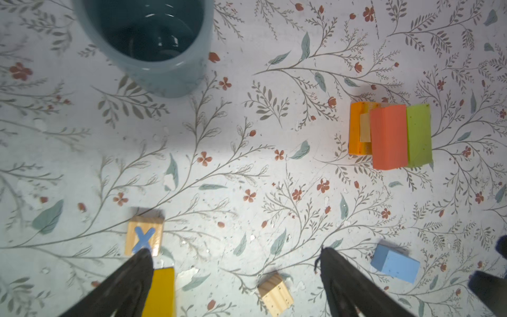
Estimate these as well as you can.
Operator: The spot occupied by the red block near (388, 119) is where the yellow block near (161, 305) needs to end up; what move in the camera's left/right, up/down and forward/back directions gets it there?
Robot: right 22.1cm, up 16.4cm and forward 1.2cm
Operator: If the gripper moves 23cm straight forward, do its fingertips undershoot the position level with the green block near (418, 111)?
Robot: no
Operator: Which object has the larger distance to the gripper's fingertips, the teal cup or the plain cube near (395, 264)?
Robot: the plain cube
